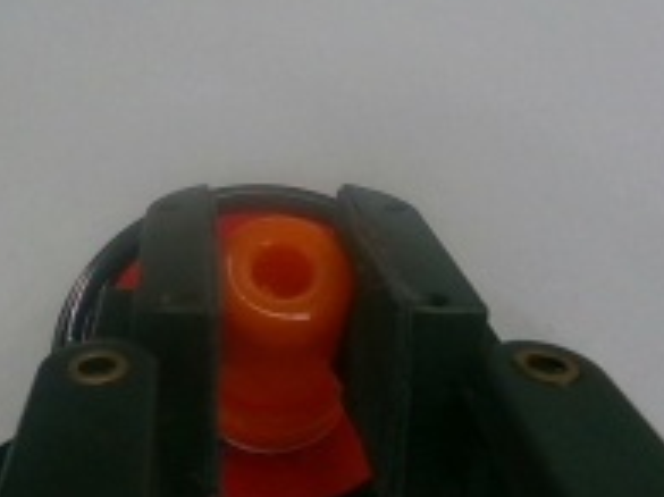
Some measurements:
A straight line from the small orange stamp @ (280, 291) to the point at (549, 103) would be 4.1 inches long.
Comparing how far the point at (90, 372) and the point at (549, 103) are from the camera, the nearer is the point at (90, 372).
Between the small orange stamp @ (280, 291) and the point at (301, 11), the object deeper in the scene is the point at (301, 11).
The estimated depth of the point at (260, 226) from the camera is 3.9 inches.
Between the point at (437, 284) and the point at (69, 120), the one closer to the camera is the point at (437, 284).
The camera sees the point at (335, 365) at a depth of 3.8 inches.
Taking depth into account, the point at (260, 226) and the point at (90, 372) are 1.4 inches apart.
